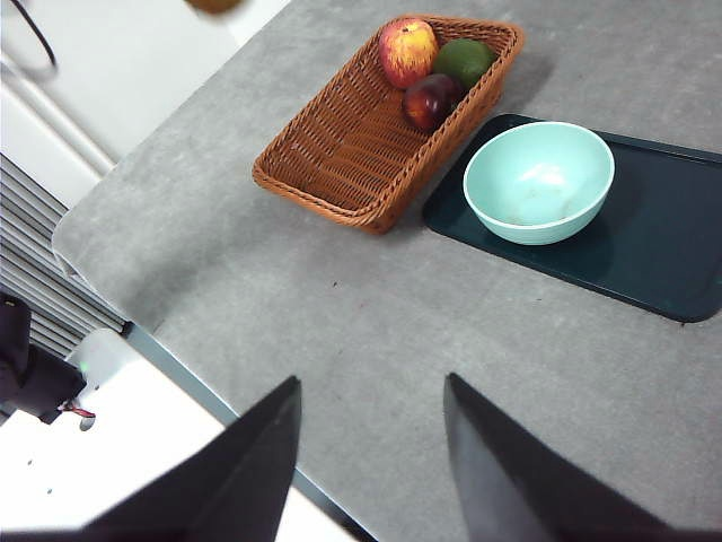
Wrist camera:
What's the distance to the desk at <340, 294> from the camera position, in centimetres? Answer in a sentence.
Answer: The camera sees the desk at <340, 294> at a depth of 50.0 cm.
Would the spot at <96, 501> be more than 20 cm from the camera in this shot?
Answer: yep
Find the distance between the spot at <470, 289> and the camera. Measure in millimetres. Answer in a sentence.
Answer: From the lens, the spot at <470, 289> is about 453 mm away.
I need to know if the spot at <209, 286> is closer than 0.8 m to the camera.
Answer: yep
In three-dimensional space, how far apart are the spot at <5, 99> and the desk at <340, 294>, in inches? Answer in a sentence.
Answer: Going straight from the spot at <5, 99> to the desk at <340, 294> covers 42.2 in.
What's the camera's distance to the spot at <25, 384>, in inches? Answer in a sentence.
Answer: Along the camera's viewing axis, the spot at <25, 384> is 19.6 in out.
